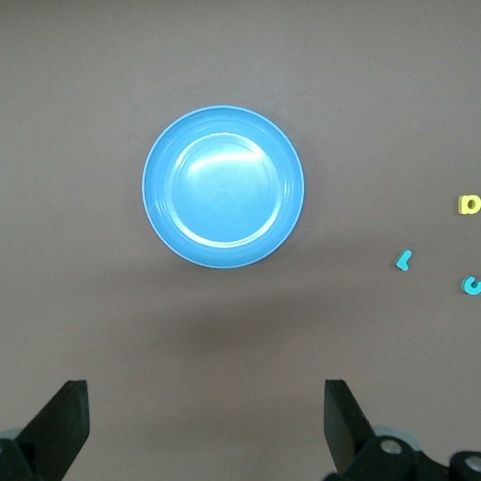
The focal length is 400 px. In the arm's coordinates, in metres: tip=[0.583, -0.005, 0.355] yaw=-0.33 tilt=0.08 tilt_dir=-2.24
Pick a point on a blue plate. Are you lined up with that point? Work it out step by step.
Blue plate: pixel (223, 175)
Going straight down, the gripper lands at: (232, 241)
Gap right in the picture: about -0.009 m
Gap up in the picture: about 0.084 m
Picture right, in the arm's axes = (cos(yaw), sin(yaw)) = (cos(-0.33), sin(-0.33)) = (0.946, -0.324)
Picture up, in the arm's axes = (-sin(yaw), cos(yaw)) = (0.324, 0.946)
Move = gap right * picture right + gap up * picture up = -0.009 * (0.946, -0.324) + 0.084 * (0.324, 0.946) = (0.019, 0.082) m
Goal = tip + move = (0.583, -0.005) + (0.019, 0.082) = (0.602, 0.077) m
Distance to move = sqrt(0.019^2 + 0.082^2) = 0.084 m
Lined up (within 0.02 m)? 0.084 >= 0.02, so no
